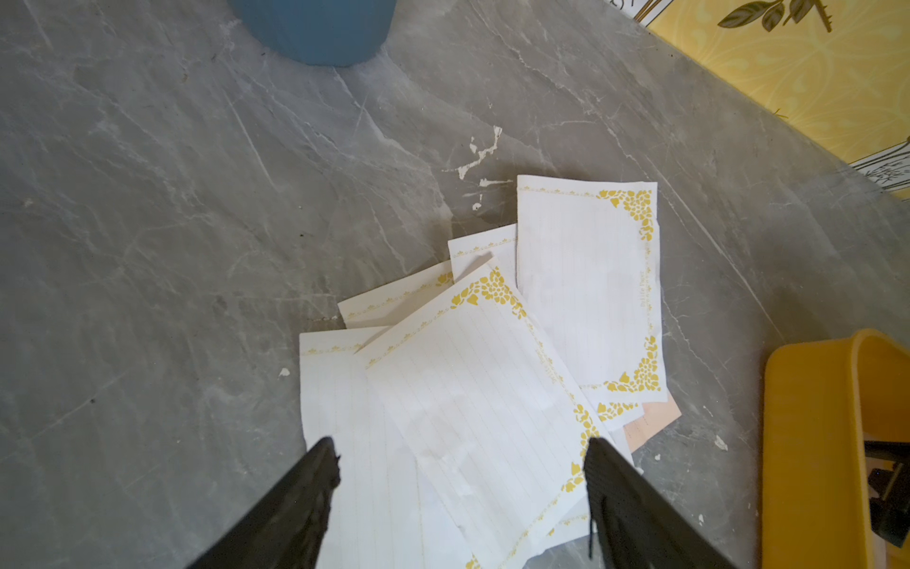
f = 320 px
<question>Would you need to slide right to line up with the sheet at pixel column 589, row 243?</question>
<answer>Yes</answer>
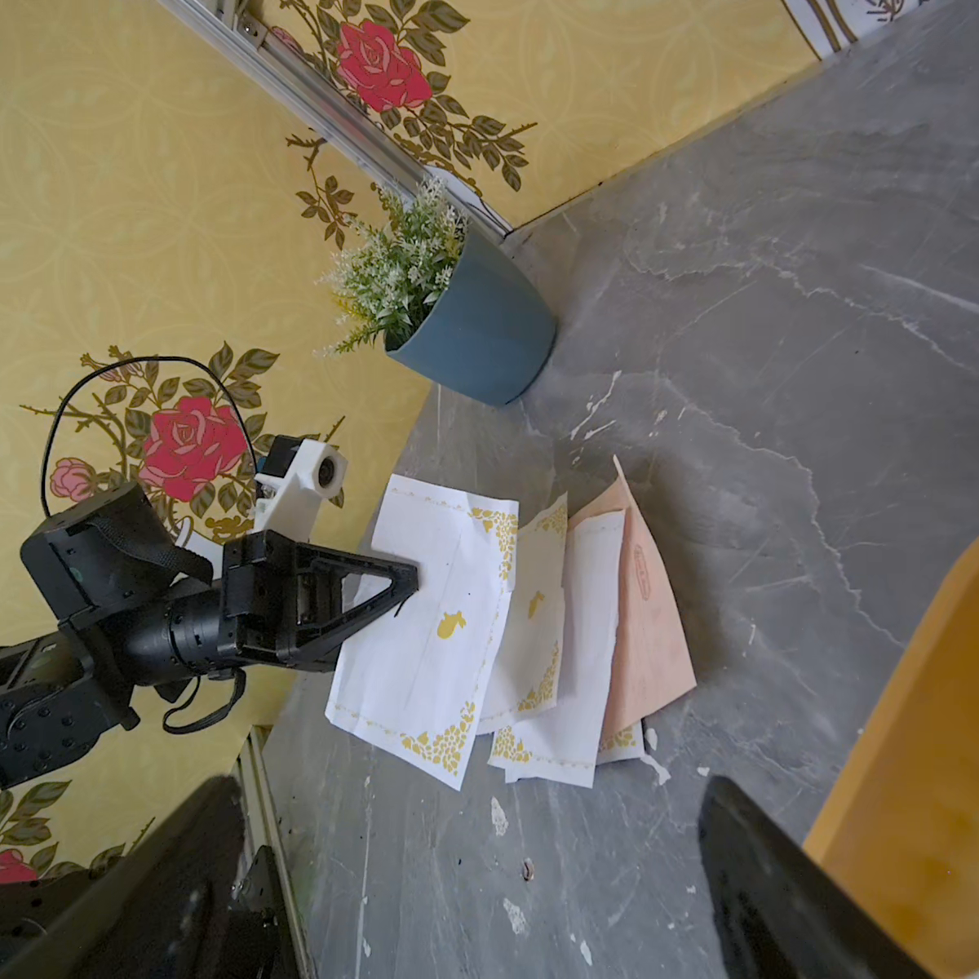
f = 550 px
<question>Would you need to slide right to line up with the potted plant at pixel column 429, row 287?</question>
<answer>No</answer>
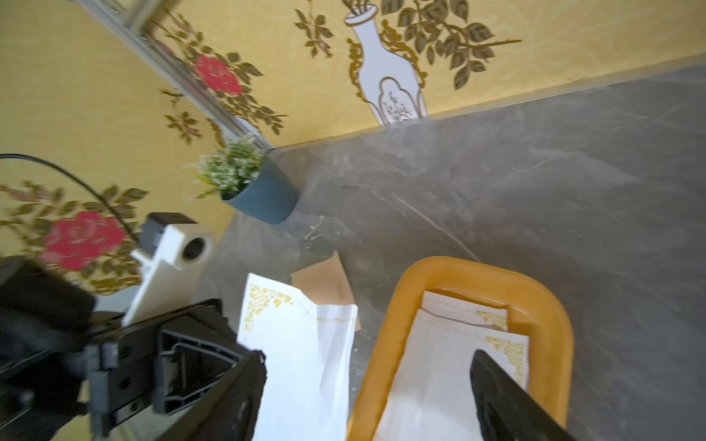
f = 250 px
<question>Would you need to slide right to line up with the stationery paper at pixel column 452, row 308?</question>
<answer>Yes</answer>
